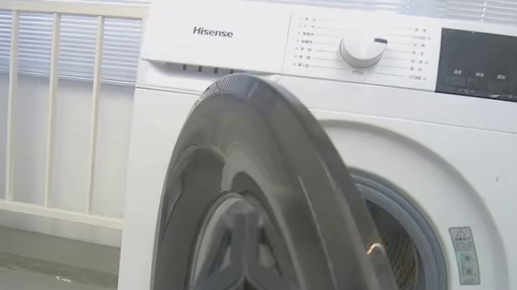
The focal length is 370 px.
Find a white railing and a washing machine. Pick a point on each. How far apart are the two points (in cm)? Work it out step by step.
White railing: at (103, 11), depth ≈ 132.1 cm
Washing machine: at (452, 103), depth ≈ 44.1 cm
Offset in the image plane ≈ 94.7 cm
Depth offset = 132.1 - 44.1 = 88.0 cm
Distance = √(offset in the image plane² + depth offset²) = √(94.7² + 88.0²) = 129.3 cm
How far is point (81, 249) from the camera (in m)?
1.542
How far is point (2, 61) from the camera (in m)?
1.450
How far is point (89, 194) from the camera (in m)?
1.441
